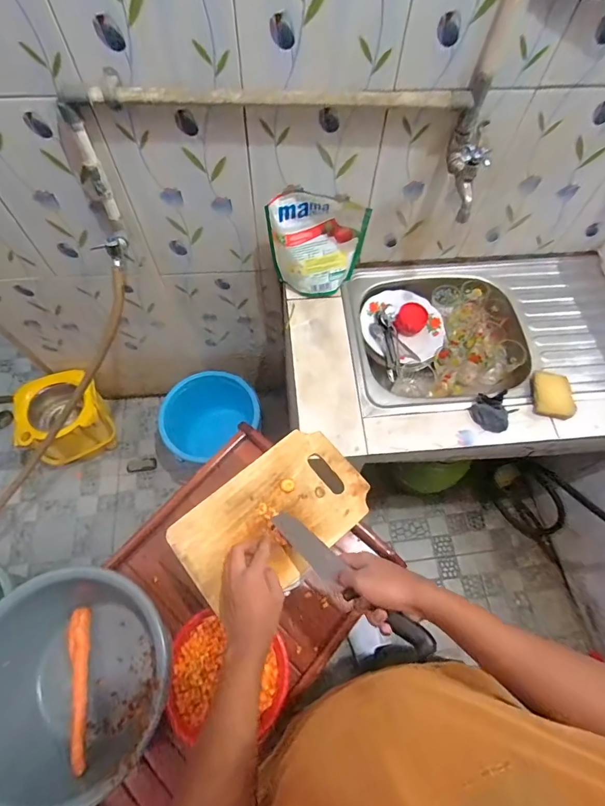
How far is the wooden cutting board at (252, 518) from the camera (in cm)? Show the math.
Edges: (195, 586), (350, 464)
Actual size: about 31.0 cm
Size in pixels = sqrt((350 - 195)^2 + (586 - 464)^2) = 197 px
Focal length: about 410 px
Distance from the camera = focal length * actual size / size in pixels = 410 * 31.0 / 197 = 64.5 cm
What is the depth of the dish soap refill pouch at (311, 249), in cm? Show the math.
Edges: (316, 193), (316, 298)
Actual size: about 22.2 cm
Size in pixels = 298 - 193 = 105 px
Distance from the camera = focal length * actual size / size in pixels = 410 * 22.2 / 105 = 86.7 cm
